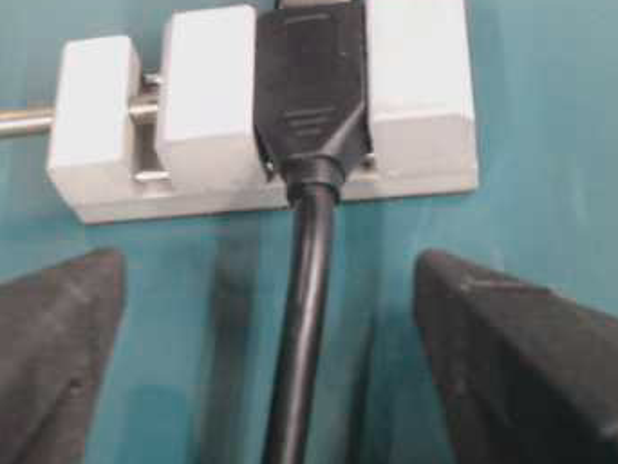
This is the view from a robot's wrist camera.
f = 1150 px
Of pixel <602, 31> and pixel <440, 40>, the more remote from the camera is pixel <602, 31>.
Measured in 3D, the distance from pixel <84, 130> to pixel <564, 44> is 80 millimeters.
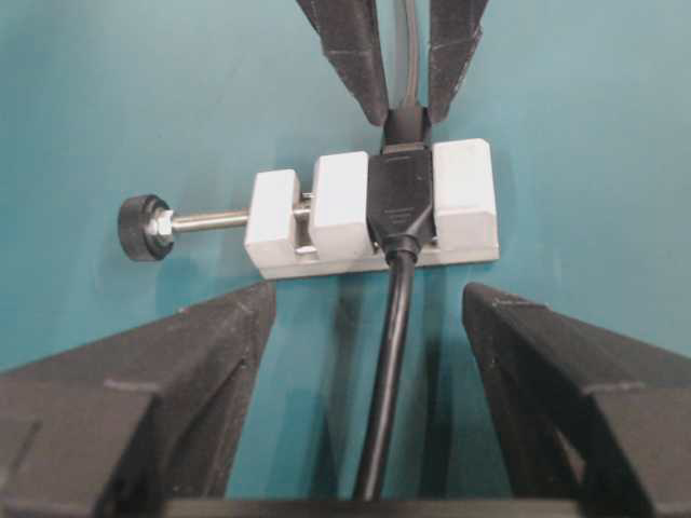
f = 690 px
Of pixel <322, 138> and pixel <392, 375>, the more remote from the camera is pixel <322, 138>.
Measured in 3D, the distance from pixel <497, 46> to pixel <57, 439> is 179 millimeters.
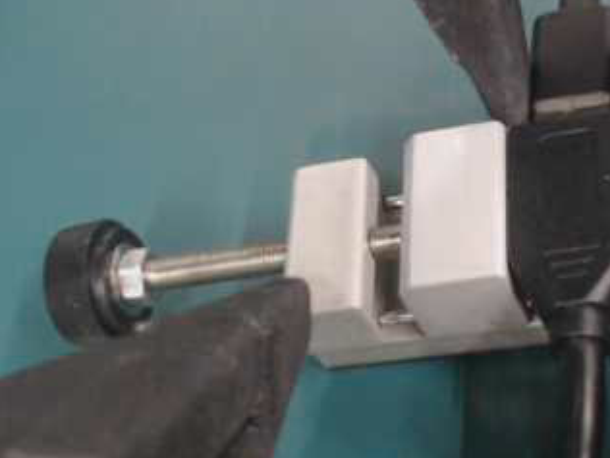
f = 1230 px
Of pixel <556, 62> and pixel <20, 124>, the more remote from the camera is pixel <20, 124>.
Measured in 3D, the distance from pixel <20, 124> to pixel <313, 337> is 84 millimeters.
